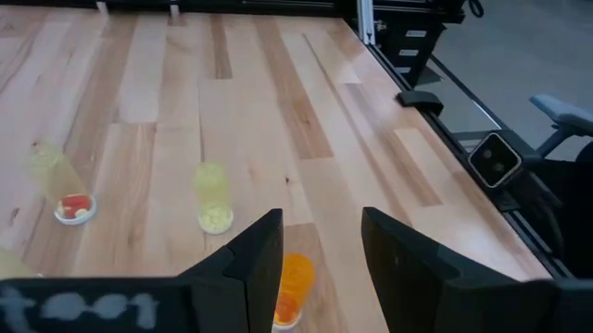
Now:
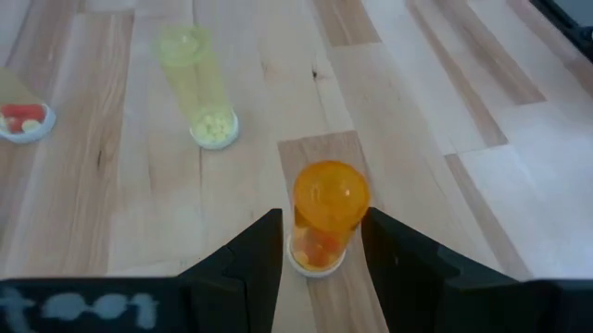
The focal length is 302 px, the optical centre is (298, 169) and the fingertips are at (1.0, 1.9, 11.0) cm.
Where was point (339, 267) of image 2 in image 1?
[299, 322]
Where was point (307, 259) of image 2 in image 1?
[278, 317]
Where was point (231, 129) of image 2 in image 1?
[228, 219]
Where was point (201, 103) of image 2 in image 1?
[208, 199]
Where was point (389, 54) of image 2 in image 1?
[339, 166]
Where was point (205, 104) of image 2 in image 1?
[210, 201]
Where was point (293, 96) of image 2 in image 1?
[271, 195]
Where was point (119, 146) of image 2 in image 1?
[145, 229]
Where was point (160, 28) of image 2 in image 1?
[176, 137]
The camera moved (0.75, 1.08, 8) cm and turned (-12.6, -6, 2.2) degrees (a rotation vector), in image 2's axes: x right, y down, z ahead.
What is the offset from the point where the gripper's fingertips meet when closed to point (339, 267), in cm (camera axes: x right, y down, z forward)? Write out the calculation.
Same point in image 1: (299, 322)
Lens distortion: small
With the camera's turn undone = (299, 322) rotated by (12.6, 6, -2.2) degrees = (334, 246)
Disparity in y = 246 - 267 = -21 px
Pixels from centre = 246 - 169 = 77 px
Depth = (focal length × move down - pixels from centre × move ahead) / disparity = (302 × 1.08 - 77 × 8) / (-21) = (326.16 - 616) / (-21) = -289.84 / (-21) = 13.8 cm
Right of the camera = (x - centre x) × depth / focal length = (339 - 298) × 13.8 / 302 = 1.9 cm
Down from the camera = (y - centre y) × depth / focal length = (267 - 169) × 13.8 / 302 = 4.5 cm
Offset = (right, down, depth) - fingertips = (1.9, 4.5, 13.8) - (1.0, 1.9, 11.0) = (0.9, 2.6, 2.8) cm
Between the fingers? no
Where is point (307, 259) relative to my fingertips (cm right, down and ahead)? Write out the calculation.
Same point in image 1: (278, 317)
Lens distortion: small, but there's too little parallax to triangulate reliably
Depth ≈ 11.9 cm
Right of the camera = (x - centre x) × depth / focal length = (307 - 298) × 11.9 / 302 = 0.4 cm
Down from the camera = (y - centre y) × depth / focal length = (259 - 169) × 11.9 / 302 = 3.5 cm
Offset = (right, down, depth) - fingertips = (0.4, 3.5, 11.9) - (1.0, 1.9, 11.0) = (-0.6, 1.6, 0.9) cm
Between the fingers? no
